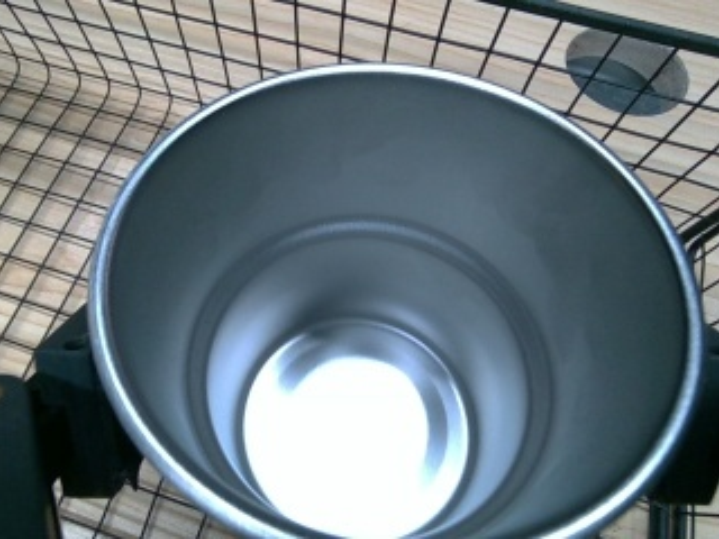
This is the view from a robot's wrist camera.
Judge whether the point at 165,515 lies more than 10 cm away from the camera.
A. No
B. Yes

B

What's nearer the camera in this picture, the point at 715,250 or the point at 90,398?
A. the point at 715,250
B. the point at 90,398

B

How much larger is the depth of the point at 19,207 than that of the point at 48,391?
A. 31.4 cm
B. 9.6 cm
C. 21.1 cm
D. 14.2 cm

B

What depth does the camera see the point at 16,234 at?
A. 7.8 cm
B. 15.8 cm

B

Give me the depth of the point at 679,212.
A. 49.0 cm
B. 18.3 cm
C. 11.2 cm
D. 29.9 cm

B

